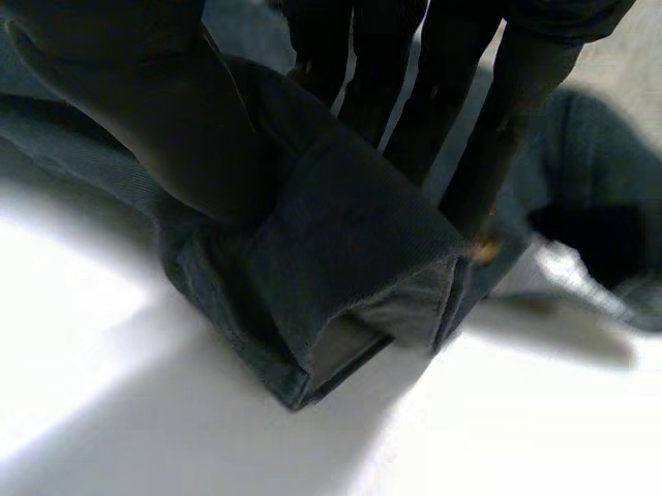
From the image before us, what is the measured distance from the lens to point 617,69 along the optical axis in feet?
1.667

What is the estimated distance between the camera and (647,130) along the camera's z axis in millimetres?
510

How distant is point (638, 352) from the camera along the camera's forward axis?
0.850 feet

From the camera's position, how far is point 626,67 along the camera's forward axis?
50.3cm

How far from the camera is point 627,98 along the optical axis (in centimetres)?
51.1

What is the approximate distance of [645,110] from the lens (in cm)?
50.5

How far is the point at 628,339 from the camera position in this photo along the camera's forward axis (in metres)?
0.266

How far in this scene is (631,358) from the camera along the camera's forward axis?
25.1 cm
